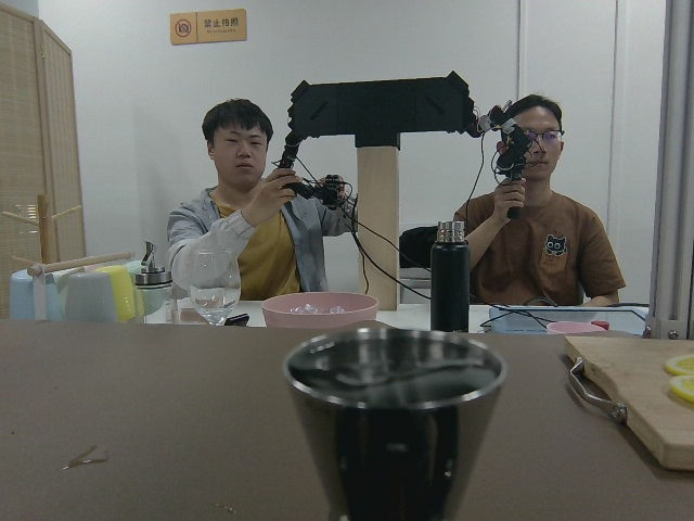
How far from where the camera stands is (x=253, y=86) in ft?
8.254

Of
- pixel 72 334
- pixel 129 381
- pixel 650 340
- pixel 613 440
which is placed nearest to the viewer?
pixel 613 440

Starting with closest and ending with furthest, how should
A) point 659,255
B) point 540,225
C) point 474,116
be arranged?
1. point 659,255
2. point 474,116
3. point 540,225

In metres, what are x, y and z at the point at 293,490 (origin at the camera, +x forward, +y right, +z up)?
(0.281, -0.030, -0.126)

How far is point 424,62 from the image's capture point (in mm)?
2403

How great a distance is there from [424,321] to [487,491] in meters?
0.830

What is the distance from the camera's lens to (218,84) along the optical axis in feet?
8.317

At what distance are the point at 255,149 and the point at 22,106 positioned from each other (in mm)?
930

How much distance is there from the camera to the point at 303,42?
2.463 m

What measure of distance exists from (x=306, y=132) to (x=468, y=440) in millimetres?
1090

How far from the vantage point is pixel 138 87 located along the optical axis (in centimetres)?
258.9

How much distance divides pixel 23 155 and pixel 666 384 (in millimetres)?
1990

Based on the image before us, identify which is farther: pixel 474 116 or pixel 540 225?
pixel 540 225

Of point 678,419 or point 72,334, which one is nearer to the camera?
point 678,419

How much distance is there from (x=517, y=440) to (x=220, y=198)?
52.91 inches

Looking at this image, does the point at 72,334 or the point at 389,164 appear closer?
the point at 72,334

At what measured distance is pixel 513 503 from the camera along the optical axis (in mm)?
265

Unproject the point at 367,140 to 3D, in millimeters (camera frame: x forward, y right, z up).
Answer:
(1196, 46, 291)

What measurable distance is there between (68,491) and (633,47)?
2675 millimetres

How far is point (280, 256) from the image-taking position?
4.879ft

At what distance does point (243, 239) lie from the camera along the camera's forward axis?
1.237 m

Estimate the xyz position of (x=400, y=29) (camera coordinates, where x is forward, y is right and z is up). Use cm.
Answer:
(239.9, 25.3, 111.1)

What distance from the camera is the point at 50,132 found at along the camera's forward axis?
1.875 metres
